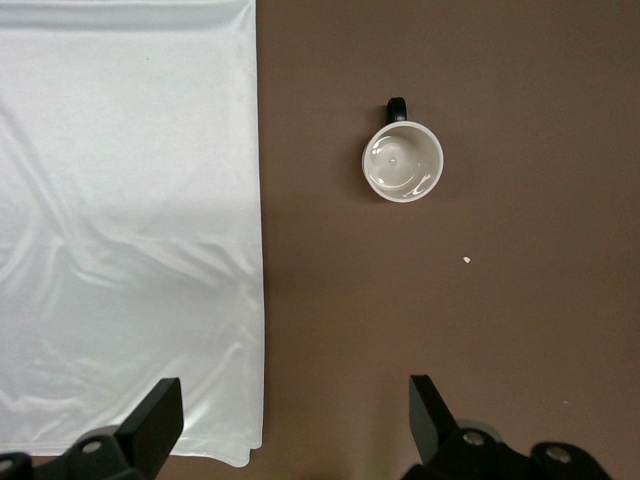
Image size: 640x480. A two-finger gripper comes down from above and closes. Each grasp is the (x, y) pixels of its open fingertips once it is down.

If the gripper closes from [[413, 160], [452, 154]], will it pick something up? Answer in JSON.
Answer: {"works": true}

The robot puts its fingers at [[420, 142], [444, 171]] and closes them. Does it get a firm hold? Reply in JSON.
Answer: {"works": false, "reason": "finger_hits_object"}

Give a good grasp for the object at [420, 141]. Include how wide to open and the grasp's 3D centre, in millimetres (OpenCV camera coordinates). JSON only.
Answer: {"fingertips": [[404, 146], [437, 125]], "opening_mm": 49, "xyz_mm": [127, -136, 498]}

